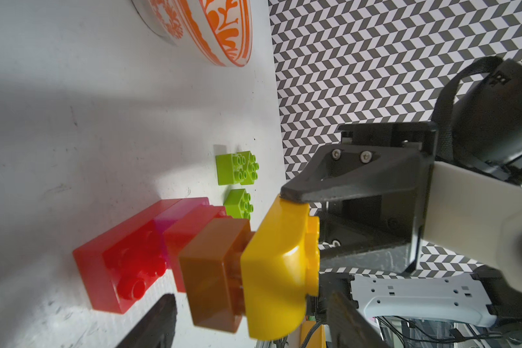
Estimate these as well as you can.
Operator: Find: distance between gripper tips and the brown brick at <211, 282>. Answer in centimeters.
Robot: 2.2 cm
